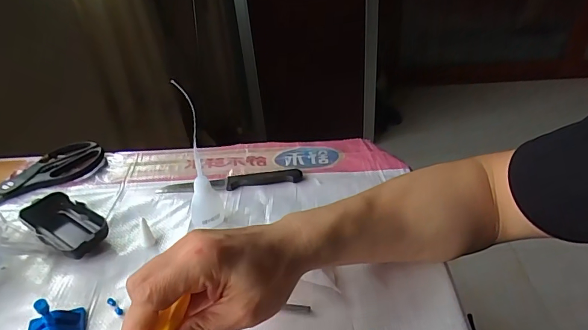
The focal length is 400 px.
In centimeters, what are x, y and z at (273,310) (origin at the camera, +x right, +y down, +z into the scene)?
(-1.4, 10.4, 28.6)

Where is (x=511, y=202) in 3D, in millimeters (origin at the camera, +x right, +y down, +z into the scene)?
(198, 34, 364)

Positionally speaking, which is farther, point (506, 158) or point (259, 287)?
point (506, 158)

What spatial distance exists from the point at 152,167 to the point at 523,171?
0.44 metres

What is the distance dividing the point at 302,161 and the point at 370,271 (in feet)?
0.68

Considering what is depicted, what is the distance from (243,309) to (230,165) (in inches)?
11.74

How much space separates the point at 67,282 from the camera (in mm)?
393

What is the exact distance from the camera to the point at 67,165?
0.56 metres

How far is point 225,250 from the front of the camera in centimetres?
26.3

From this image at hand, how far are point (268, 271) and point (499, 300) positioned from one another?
1152 mm

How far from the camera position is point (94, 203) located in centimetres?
50.3

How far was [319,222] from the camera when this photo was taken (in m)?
0.32

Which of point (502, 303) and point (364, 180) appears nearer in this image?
point (364, 180)

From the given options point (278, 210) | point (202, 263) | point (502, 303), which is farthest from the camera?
point (502, 303)

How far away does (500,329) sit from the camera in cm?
117.4

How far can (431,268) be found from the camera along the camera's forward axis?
37.6 cm

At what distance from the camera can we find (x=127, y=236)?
1.457 ft

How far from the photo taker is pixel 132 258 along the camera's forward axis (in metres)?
0.42

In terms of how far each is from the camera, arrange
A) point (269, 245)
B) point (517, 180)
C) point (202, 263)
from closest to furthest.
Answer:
point (202, 263), point (269, 245), point (517, 180)

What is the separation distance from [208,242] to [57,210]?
0.995 feet

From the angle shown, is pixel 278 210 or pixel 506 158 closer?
pixel 506 158

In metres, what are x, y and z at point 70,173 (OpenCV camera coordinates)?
(-0.305, 0.012, 0.548)

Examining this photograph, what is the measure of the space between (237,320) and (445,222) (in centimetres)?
19.9
